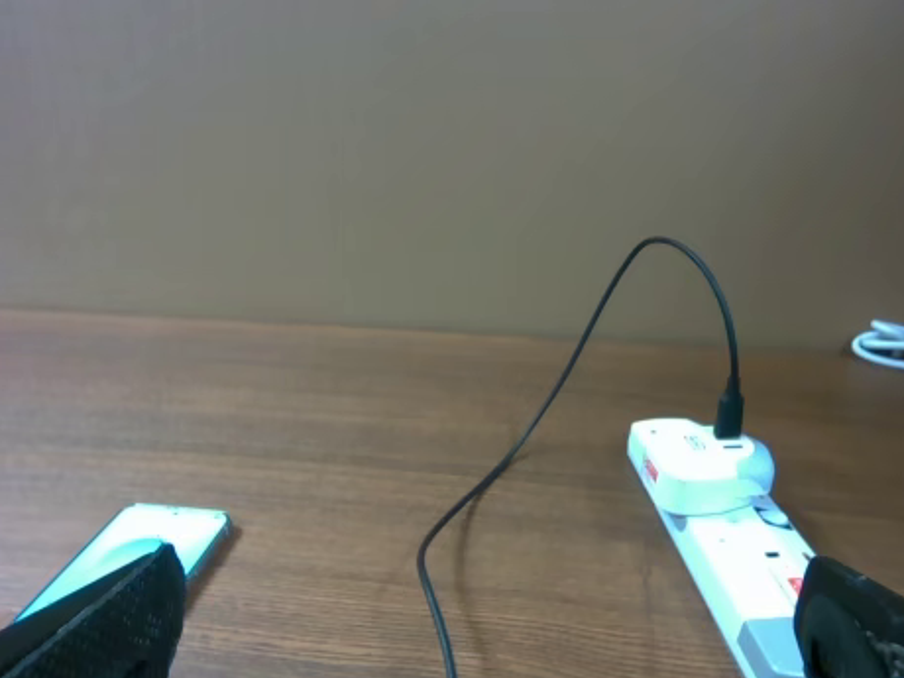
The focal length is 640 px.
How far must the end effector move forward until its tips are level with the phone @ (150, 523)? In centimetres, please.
approximately 21.8 cm

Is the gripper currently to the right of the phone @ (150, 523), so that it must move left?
yes

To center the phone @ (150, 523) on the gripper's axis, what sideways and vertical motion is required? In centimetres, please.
left: 19.8 cm and down: 17.0 cm

